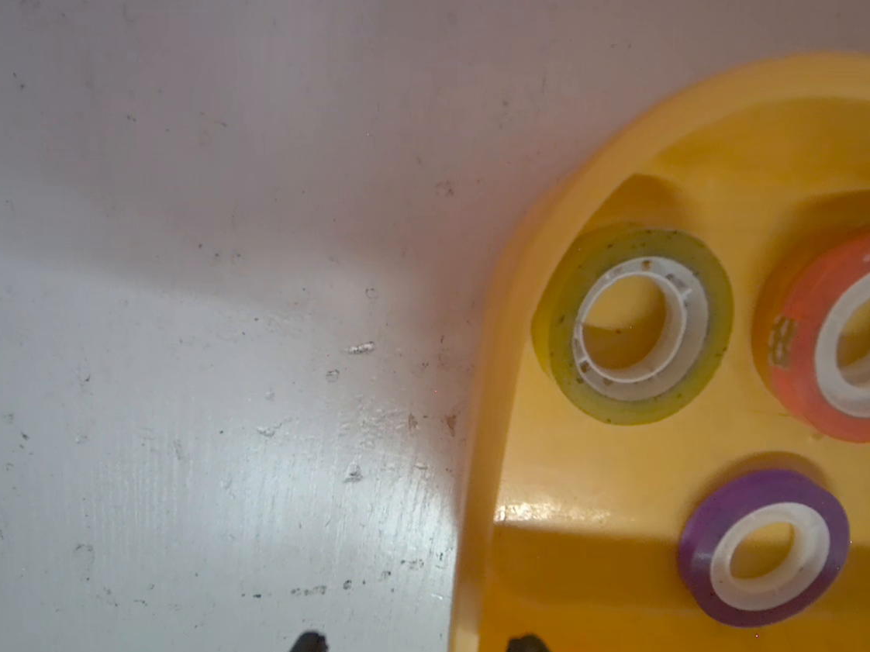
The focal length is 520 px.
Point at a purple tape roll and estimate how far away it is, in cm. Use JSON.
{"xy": [771, 496], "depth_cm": 16.4}
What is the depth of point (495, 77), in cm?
13.2
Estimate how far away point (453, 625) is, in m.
0.101
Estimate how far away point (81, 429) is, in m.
0.155
